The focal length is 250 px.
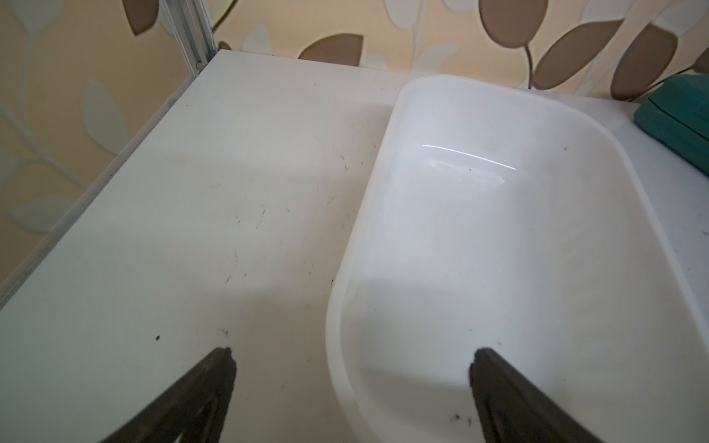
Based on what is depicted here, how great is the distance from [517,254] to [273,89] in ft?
1.033

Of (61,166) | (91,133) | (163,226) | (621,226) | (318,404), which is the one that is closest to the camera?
(318,404)

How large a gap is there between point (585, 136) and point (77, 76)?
455mm

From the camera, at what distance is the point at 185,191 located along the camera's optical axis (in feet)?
0.701

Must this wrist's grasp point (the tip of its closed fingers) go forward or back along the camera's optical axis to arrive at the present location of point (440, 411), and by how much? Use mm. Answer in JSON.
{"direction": "forward", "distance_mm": 45}

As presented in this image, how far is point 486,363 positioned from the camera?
85mm

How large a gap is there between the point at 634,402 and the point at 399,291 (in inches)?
5.01

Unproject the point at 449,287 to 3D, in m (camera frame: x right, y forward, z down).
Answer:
(0.070, 0.179, 0.046)

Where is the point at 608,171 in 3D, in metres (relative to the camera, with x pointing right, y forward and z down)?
(0.190, 0.184, -0.034)

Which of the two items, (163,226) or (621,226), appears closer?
(621,226)

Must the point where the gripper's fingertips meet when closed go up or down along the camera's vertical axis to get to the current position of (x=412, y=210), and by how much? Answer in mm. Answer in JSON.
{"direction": "up", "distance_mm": 58}

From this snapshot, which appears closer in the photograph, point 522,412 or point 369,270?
point 522,412

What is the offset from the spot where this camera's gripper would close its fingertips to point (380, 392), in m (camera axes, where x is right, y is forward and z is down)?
(0.016, 0.049, 0.044)

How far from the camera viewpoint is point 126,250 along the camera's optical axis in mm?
180

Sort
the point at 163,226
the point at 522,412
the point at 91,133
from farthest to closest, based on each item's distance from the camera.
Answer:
the point at 91,133
the point at 163,226
the point at 522,412

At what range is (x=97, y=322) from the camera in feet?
0.502

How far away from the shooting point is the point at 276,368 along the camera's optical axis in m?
0.147

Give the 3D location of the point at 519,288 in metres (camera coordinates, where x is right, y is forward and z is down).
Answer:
(0.124, 0.183, 0.048)

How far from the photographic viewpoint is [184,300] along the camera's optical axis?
0.164 meters

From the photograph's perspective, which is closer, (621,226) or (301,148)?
(621,226)

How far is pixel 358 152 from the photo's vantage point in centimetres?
25.7

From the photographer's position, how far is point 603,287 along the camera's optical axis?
158 mm

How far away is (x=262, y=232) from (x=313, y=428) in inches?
4.96

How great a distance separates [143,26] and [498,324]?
46.2 cm

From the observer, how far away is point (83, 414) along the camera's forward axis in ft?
0.426

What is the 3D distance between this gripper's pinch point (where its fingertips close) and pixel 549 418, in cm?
6.0

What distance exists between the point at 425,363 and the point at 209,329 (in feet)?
0.448
